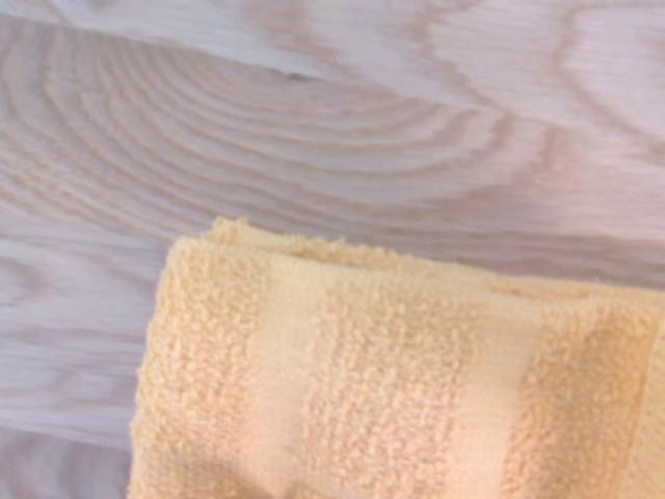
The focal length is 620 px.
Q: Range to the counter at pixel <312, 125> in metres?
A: Approx. 0.171 m
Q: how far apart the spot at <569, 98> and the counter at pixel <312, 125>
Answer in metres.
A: Approx. 0.072 m
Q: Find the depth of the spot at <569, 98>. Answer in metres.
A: Approx. 0.175 m
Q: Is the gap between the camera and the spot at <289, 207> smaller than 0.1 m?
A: No
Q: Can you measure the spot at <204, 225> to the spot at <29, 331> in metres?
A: Approx. 0.052 m
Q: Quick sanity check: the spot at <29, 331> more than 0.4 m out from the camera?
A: No
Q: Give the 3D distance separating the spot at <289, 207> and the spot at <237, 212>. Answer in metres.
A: Approx. 0.014 m
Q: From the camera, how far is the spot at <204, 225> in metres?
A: Approx. 0.166 m
